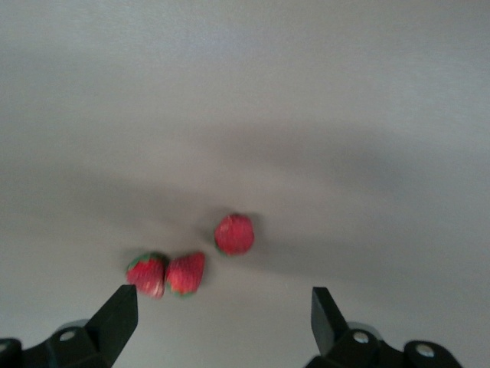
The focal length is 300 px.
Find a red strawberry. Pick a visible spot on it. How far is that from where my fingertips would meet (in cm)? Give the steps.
Where the fingertips would meet: at (227, 293), depth ≈ 16.4 cm
Red strawberry: at (233, 233), depth ≈ 22.7 cm
Ahead = object depth - fingertip depth = 22.7 - 16.4 = 6.3 cm
Right of the fingertips ≈ 0.1 cm
Down from the fingertips ≈ -2.3 cm
Distance = √(ahead² + right² + down²) = √(6.3² + 0.1² + (-2.3)²) = 6.7 cm
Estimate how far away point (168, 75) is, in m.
0.210
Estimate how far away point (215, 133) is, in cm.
22.4
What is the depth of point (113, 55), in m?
0.205
